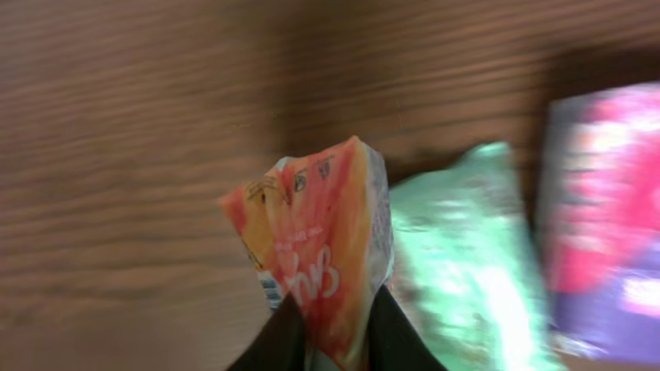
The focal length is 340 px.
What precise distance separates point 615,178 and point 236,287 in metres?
0.20

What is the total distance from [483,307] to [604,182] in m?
0.07

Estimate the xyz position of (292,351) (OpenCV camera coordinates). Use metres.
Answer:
(-0.008, 0.032, 0.065)

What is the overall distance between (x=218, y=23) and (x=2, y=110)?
0.14m

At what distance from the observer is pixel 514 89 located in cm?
18.7

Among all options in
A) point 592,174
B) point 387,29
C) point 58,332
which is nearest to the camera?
point 592,174

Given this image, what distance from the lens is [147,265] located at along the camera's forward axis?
0.666 ft

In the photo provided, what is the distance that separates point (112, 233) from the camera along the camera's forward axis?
0.20m

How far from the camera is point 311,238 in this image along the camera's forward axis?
86 millimetres

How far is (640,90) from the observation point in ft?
0.44

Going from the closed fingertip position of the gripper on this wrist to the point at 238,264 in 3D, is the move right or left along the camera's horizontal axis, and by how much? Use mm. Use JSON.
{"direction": "left", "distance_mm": 55}

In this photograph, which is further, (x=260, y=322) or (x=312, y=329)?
(x=260, y=322)

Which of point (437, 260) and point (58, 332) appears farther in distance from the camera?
point (58, 332)

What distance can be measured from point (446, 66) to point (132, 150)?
18.9 centimetres

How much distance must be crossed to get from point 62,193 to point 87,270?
50mm

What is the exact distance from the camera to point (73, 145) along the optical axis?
0.20 m

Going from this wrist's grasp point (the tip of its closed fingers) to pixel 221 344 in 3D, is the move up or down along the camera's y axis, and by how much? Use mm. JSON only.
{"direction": "down", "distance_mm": 63}

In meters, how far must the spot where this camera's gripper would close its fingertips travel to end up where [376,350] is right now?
0.03

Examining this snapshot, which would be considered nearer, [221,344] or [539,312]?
[539,312]

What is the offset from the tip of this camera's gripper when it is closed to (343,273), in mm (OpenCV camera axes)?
(4, -12, -13)

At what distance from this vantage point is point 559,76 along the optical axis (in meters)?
0.18

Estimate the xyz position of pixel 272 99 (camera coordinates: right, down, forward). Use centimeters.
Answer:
(-3.4, -5.0, 19.3)

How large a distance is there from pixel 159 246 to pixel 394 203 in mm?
143

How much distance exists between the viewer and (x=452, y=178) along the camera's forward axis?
16.8 cm

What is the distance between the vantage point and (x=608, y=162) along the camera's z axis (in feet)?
0.44

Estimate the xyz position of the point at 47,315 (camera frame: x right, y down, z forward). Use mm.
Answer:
(-179, 81, 208)

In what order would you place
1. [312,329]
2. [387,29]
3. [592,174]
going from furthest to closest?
[387,29] → [592,174] → [312,329]
